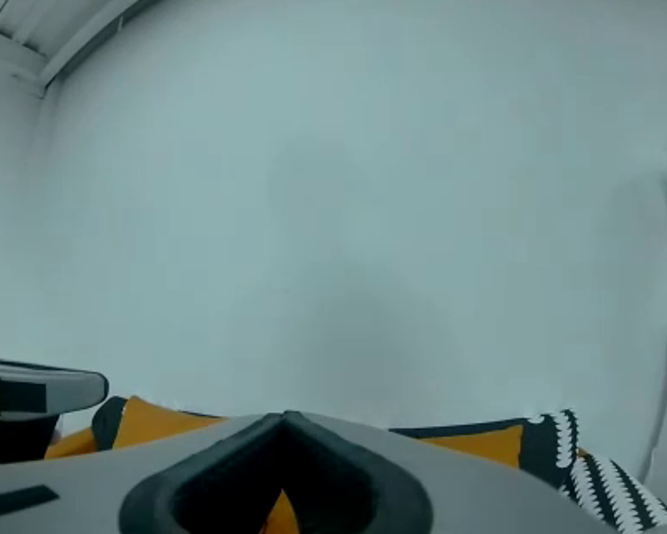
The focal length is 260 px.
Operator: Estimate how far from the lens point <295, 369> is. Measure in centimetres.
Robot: 64.6
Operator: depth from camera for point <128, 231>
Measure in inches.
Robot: 30.4
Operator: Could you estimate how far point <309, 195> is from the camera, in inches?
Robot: 26.7
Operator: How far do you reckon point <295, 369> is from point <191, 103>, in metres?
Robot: 0.982
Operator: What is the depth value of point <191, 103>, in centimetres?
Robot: 77.8
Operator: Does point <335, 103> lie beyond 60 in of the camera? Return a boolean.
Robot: false
